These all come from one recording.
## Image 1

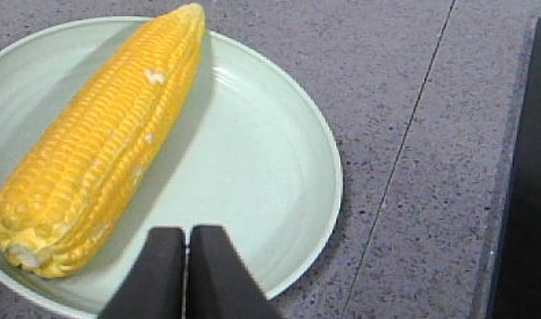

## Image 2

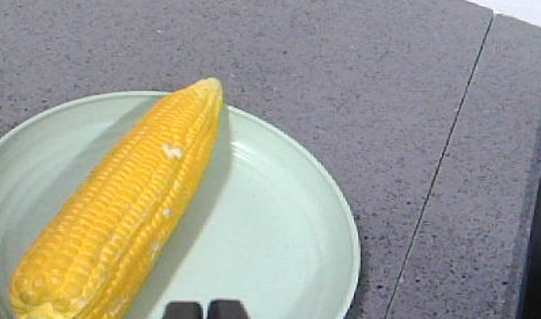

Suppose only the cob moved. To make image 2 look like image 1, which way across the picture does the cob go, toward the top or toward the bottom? toward the top
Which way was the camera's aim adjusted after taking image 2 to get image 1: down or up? down
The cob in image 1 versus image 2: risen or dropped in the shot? risen
